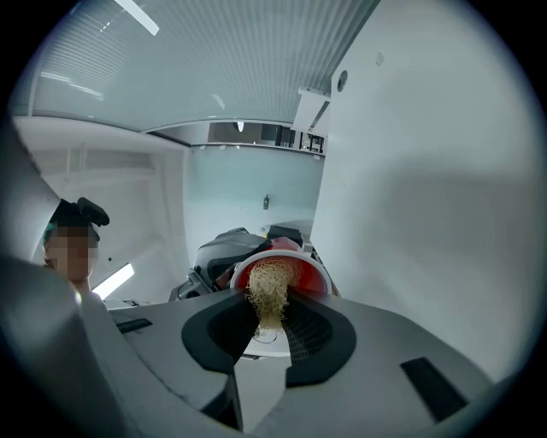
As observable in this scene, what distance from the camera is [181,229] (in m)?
2.11

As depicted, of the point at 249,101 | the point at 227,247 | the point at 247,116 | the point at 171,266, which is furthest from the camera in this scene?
the point at 171,266

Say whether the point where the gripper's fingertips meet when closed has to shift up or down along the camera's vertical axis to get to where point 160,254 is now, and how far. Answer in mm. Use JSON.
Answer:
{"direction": "down", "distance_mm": 740}

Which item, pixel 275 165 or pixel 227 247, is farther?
pixel 275 165

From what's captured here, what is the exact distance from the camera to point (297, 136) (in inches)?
73.47

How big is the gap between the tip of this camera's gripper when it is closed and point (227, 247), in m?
0.05

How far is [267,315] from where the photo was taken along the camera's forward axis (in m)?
0.10

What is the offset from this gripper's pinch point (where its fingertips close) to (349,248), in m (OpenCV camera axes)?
(0.148, 0.004, 0.108)

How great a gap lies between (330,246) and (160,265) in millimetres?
3341

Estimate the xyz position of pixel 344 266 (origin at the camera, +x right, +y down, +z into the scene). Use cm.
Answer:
(13.7, 9.3, 22.0)

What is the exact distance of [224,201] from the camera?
1900 millimetres

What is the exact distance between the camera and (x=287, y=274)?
103 mm

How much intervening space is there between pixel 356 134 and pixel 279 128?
2.02 m

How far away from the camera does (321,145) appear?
6.259ft

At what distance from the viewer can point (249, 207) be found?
191.2 cm

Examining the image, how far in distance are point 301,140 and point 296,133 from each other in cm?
13.9

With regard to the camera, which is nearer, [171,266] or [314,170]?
[314,170]

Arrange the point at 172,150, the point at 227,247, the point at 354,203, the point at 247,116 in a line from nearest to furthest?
the point at 227,247 → the point at 354,203 → the point at 247,116 → the point at 172,150

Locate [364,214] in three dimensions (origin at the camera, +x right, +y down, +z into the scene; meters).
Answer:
(0.148, -0.006, 0.184)

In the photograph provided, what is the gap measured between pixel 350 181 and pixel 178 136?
2.11m

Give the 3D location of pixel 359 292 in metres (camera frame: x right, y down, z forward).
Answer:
(0.136, 0.119, 0.165)

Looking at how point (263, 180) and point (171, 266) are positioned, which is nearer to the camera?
point (263, 180)

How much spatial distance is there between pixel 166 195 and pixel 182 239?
895 mm

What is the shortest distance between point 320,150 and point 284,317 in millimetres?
2251

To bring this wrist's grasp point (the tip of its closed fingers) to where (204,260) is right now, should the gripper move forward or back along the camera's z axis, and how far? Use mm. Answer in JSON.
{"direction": "forward", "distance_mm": 29}

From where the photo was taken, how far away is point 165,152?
1.72 metres

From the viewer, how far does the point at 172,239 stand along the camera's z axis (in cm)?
219.9
